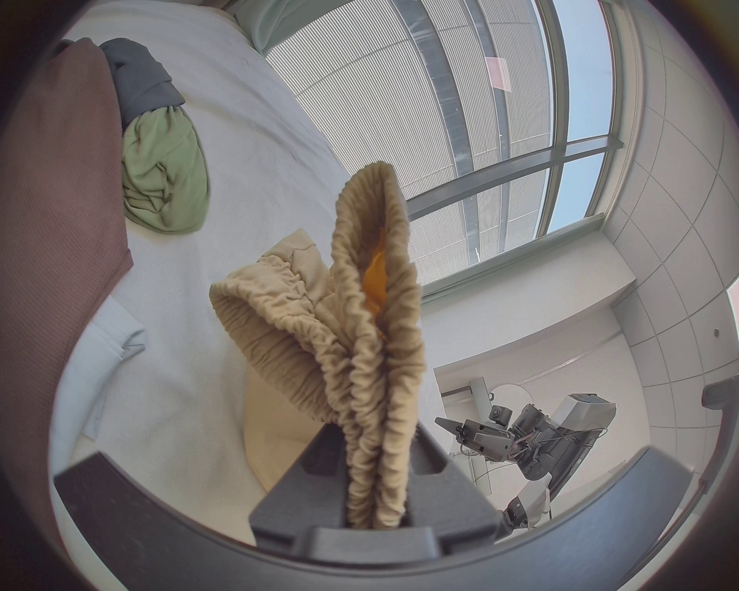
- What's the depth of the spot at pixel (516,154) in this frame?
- 44.2 in
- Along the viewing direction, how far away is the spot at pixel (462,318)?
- 78.6 in
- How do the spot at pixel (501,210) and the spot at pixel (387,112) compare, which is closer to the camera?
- The spot at pixel (387,112)
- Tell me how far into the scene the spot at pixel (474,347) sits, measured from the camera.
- 72.7 in
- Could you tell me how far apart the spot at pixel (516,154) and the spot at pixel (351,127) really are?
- 50.4 in
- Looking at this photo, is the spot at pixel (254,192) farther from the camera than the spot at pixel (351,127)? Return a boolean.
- False
